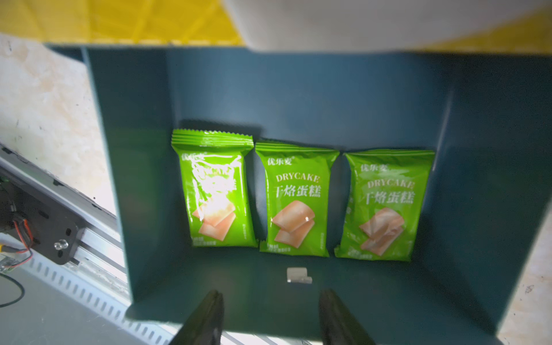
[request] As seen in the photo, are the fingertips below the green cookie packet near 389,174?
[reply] Yes.
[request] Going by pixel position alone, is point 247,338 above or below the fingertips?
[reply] Below.
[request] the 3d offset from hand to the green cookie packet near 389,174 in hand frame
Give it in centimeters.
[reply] 10.0 centimeters to the right, then 1.5 centimeters up, then 9.7 centimeters forward.
